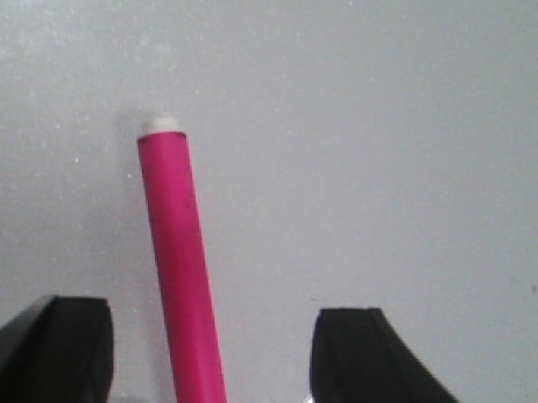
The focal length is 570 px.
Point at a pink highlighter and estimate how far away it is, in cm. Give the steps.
Pixel: (163, 145)
Edges: (165, 322), (212, 315)
Size in the image = √((212 − 165)² + (322 − 315)²) = 48 px
Actual size ≈ 1.4 cm
Distance from the camera = focal length × actual size / size in the image = 570 × 1.4 / 48 = 16.6 cm
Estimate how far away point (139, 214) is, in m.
0.184
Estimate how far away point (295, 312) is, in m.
0.191
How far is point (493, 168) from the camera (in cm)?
20.7
